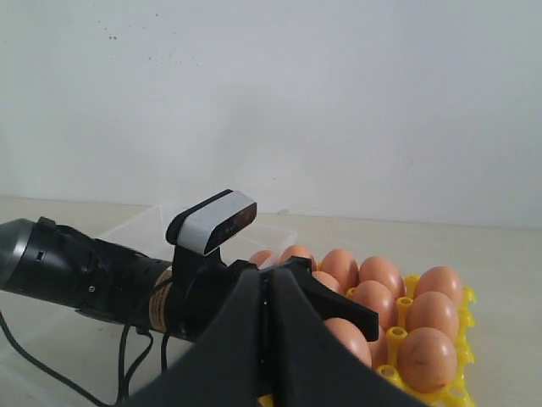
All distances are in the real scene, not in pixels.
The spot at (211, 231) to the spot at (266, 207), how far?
18.5 inches

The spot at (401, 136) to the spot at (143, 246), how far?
16.7 inches

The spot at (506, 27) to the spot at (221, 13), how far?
15.3 inches

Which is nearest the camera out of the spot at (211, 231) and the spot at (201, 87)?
the spot at (211, 231)

